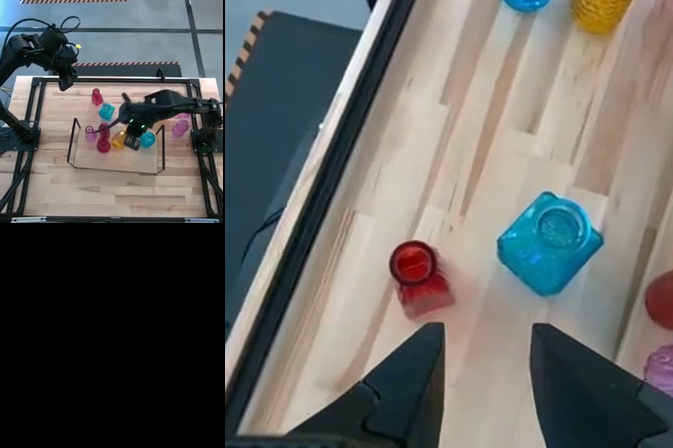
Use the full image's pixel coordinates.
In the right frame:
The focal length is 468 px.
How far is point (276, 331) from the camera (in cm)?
46.4
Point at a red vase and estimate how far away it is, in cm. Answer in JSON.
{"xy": [416, 274], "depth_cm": 36.5}
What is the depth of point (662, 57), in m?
0.523
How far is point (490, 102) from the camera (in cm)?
51.7
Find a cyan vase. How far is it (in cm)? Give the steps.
Location: (550, 245)
Endpoints: (516, 277), (583, 207)
Size in the image = sqrt((583 - 516)^2 + (277 - 207)^2) = 97 px
True size ≈ 8.1 cm
Depth = focal length * true size / size in the image = 468 * 8.1 / 97 = 39.1 cm
